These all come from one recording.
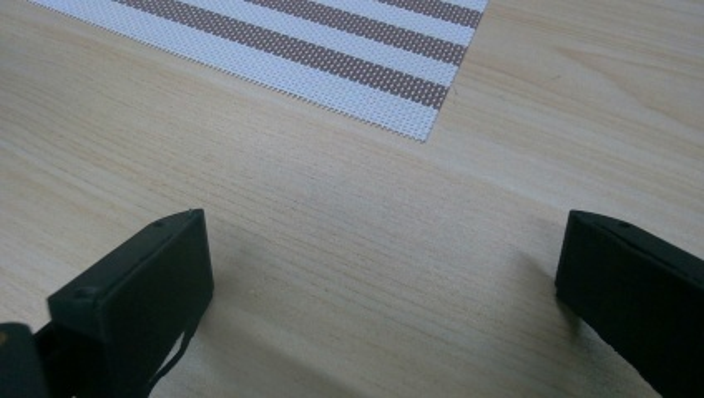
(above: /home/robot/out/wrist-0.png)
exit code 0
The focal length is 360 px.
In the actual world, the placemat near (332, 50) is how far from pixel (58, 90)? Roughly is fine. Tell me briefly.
Straight-line distance, the placemat near (332, 50) to pixel (58, 90): 10 centimetres.

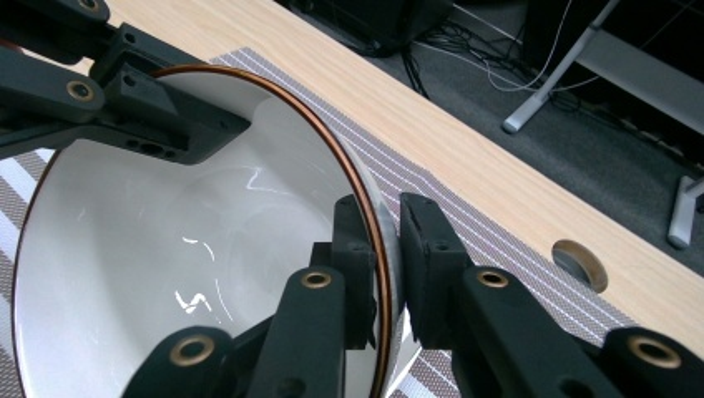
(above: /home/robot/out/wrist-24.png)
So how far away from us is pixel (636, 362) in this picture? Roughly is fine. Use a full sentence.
From where the picture was taken, pixel (636, 362) is about 5 centimetres away.

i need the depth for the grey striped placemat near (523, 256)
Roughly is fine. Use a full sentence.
The grey striped placemat near (523, 256) lies at roughly 29 centimetres from the camera.

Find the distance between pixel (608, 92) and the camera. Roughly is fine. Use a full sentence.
The distance from the camera to pixel (608, 92) comes out to 178 centimetres.

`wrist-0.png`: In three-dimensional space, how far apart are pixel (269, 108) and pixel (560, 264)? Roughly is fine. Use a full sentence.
The distance of pixel (269, 108) from pixel (560, 264) is about 10 centimetres.

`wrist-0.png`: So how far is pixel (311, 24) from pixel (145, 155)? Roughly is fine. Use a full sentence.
The segment joining pixel (311, 24) and pixel (145, 155) has a length of 8 centimetres.

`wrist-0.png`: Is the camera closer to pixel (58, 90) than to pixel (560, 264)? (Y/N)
N.

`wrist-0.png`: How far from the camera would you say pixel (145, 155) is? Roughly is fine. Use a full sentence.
In camera coordinates, pixel (145, 155) has a depth of 11 centimetres.

